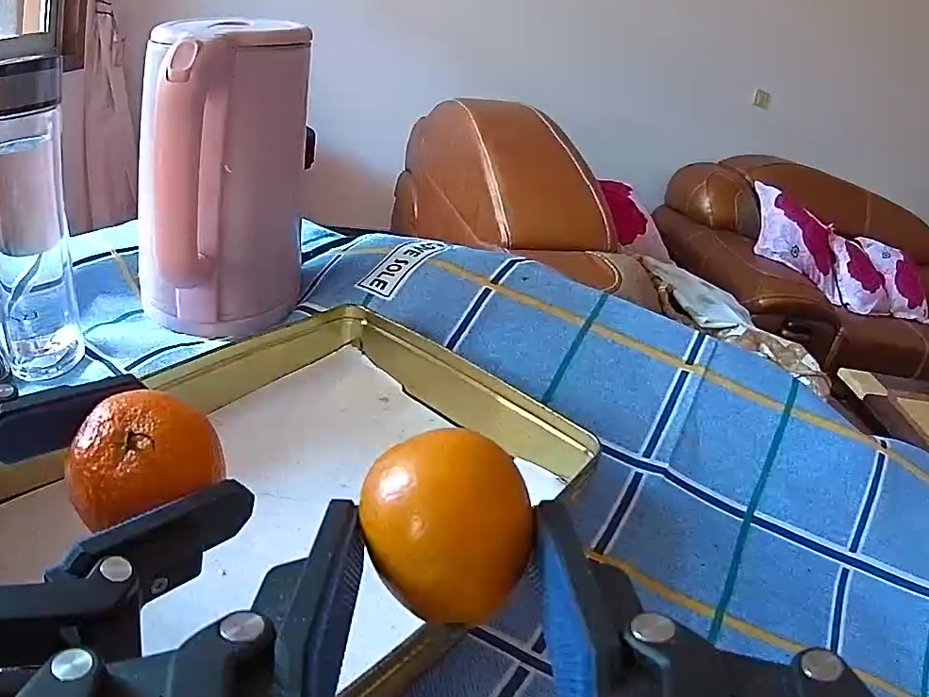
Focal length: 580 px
(1) Does a push to the left in the image carry the pink kettle at x=227, y=86 toward or away from the smooth orange fruit at x=447, y=520?
Solution: away from
(2) After rotating the picture a whole turn, is the pink kettle at x=227, y=86 on the right or left of the smooth orange fruit at x=447, y=520?
Solution: left
(3) Would rotating the camera to the left push the blue checked cloth at x=756, y=520 further from the centre of view?
Solution: yes
(4) Drag the blue checked cloth at x=756, y=520 horizontally toward the nearest side edge of the frame. Which of its sides is at the front, right or left?
Solution: right
